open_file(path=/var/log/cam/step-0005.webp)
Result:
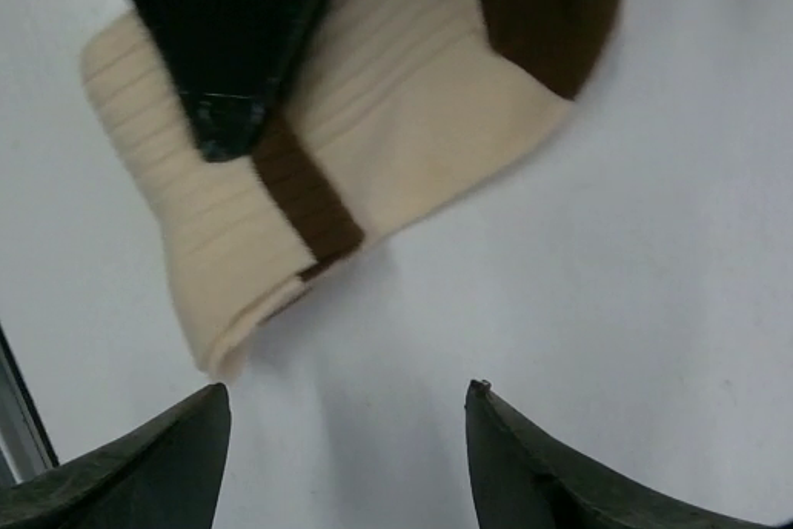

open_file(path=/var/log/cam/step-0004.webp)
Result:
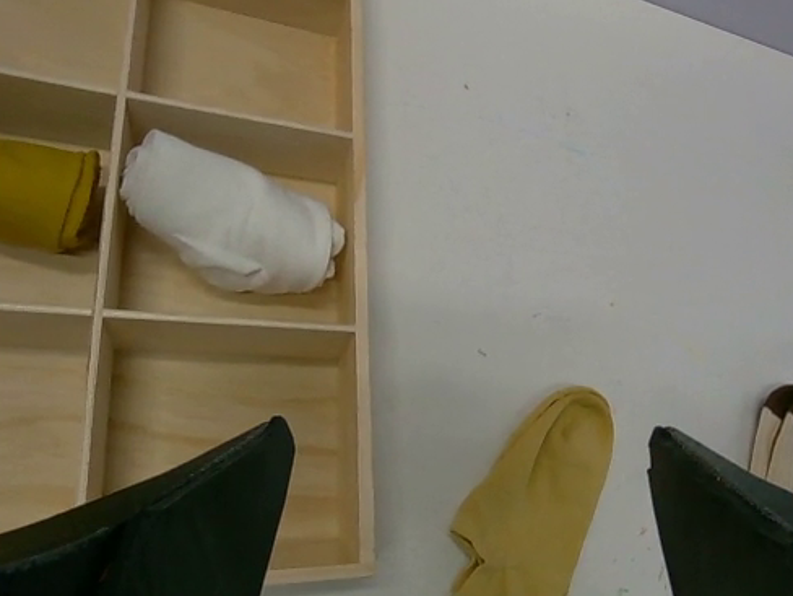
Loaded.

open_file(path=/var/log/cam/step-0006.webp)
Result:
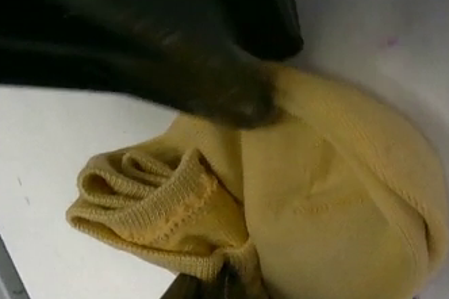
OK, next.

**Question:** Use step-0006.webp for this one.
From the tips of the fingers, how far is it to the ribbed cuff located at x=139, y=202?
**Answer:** The ribbed cuff located at x=139, y=202 is 3.3 centimetres away.

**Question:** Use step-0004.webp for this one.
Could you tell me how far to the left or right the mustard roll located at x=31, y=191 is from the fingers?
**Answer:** Should be 19.9 centimetres to the left.

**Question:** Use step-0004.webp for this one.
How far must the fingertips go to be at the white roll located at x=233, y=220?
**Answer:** Around 20.2 centimetres to the white roll located at x=233, y=220.

